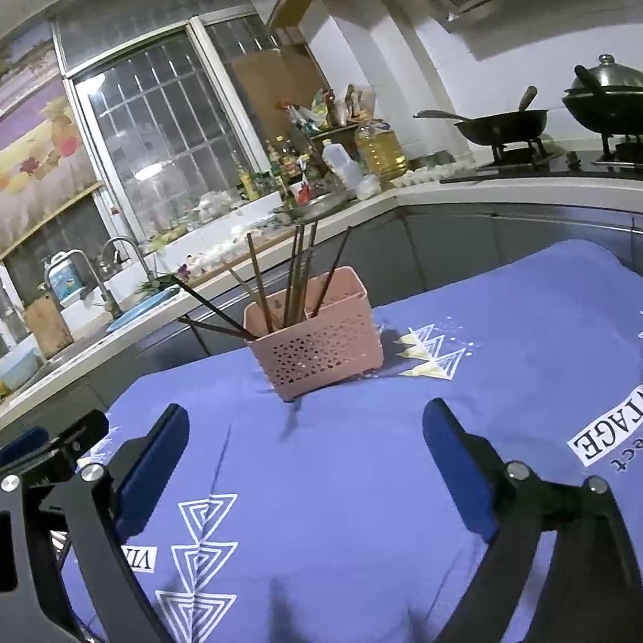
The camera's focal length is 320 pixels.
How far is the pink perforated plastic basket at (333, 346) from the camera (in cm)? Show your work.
True size ~ 15.4 cm
Edge pixels: (255, 356), (371, 312)
Apparent size = sqrt((371 - 255)**2 + (356 - 312)**2) = 124 px
Distance = focal length * true size / apparent size = 320 * 15.4 / 124 = 39.7 cm
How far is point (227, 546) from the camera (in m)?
0.256
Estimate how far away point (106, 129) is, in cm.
119.3
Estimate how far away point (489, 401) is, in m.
0.287
